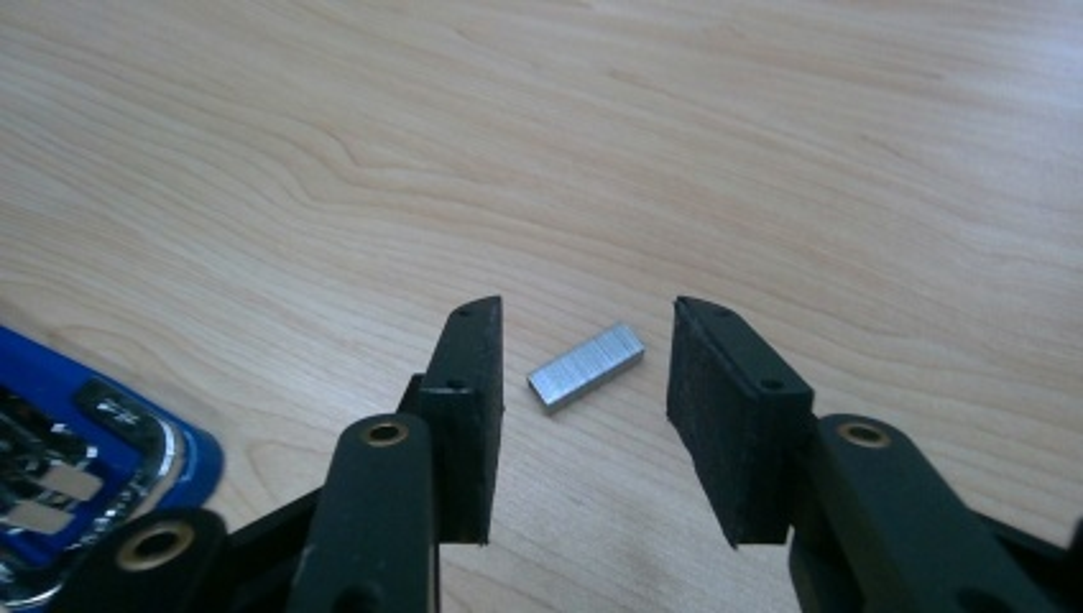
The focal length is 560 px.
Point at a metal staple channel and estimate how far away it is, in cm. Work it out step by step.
Position in the image: (606, 353)
Endpoints: (540, 394), (634, 337)
Apparent span = √((634 - 540)² + (394 - 337)²) = 110 px
Actual span ≈ 3.4 cm
Depth = focal length × actual span / apparent span = 560 × 3.4 / 110 = 17.3 cm
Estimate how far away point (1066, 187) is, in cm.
20.7
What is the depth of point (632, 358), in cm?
17.1
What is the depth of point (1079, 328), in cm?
17.4
